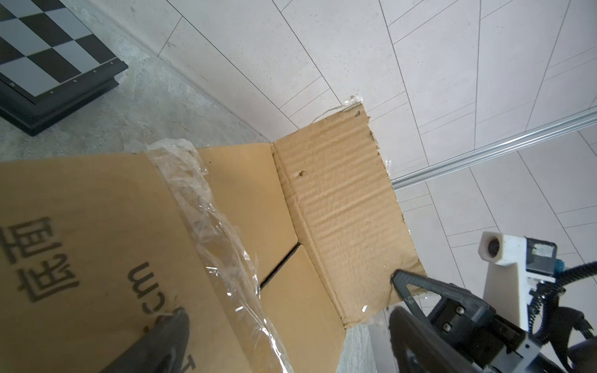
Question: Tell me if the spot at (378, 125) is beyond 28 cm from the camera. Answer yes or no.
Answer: yes

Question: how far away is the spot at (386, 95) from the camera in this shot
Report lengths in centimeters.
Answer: 49.3 cm

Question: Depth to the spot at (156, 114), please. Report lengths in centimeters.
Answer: 32.4 cm

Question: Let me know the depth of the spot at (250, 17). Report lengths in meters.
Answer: 0.344 m

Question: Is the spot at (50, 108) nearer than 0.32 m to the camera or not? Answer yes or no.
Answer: yes

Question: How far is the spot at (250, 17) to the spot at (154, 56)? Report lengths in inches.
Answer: 7.0 in

